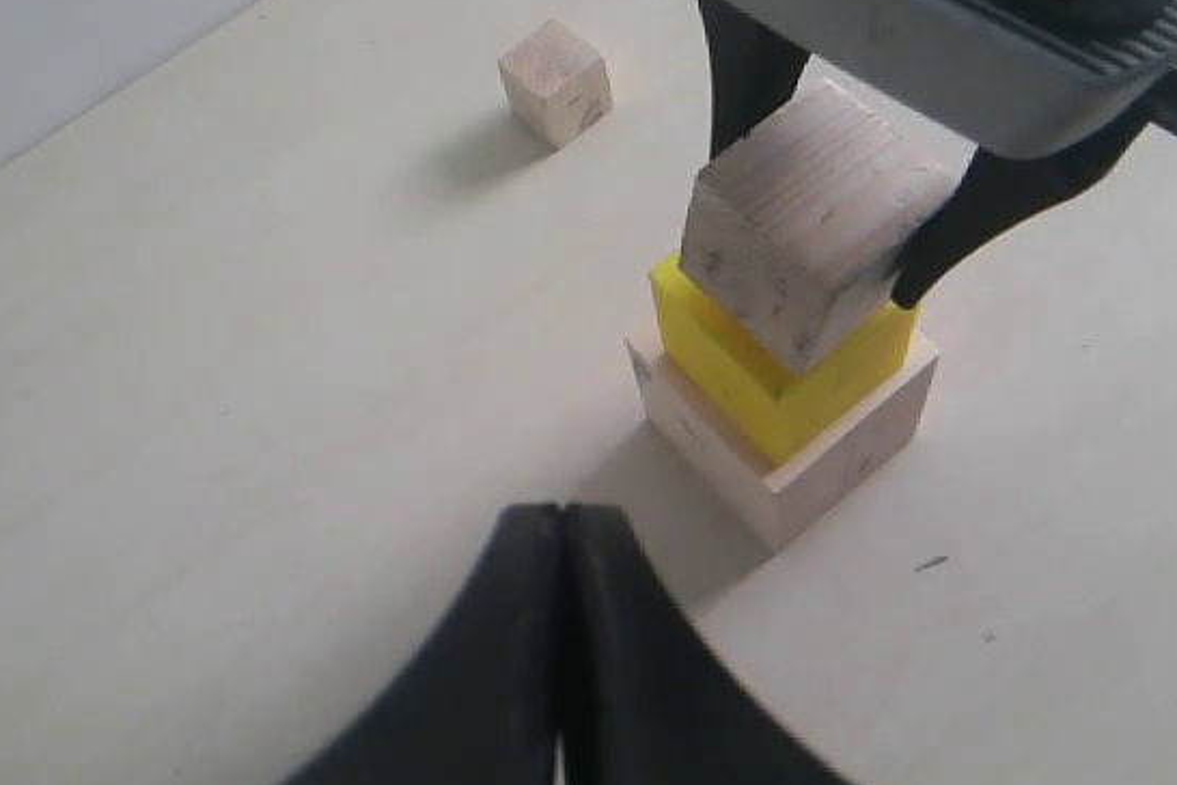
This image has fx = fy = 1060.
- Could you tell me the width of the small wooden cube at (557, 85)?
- 0.052m.
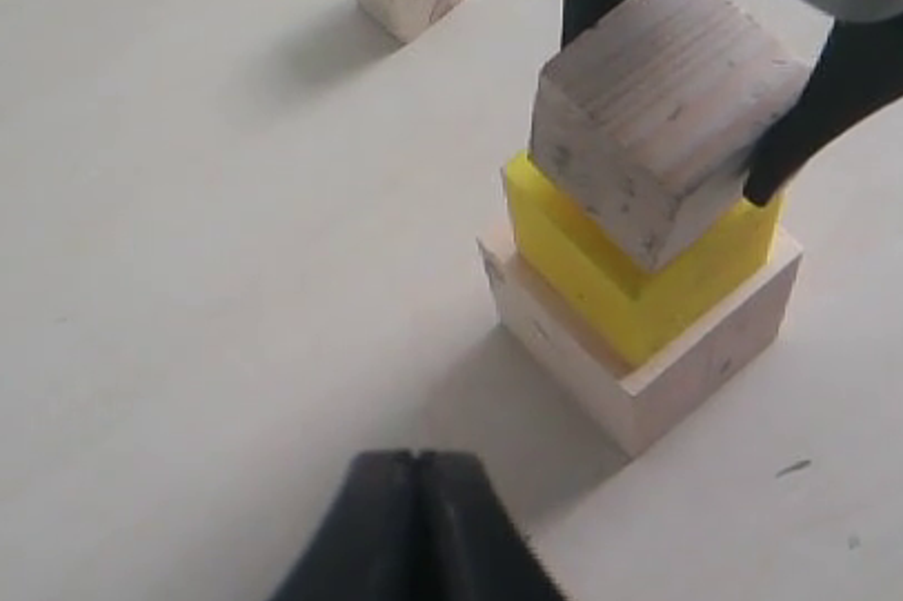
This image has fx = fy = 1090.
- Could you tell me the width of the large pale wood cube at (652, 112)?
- 0.064m.
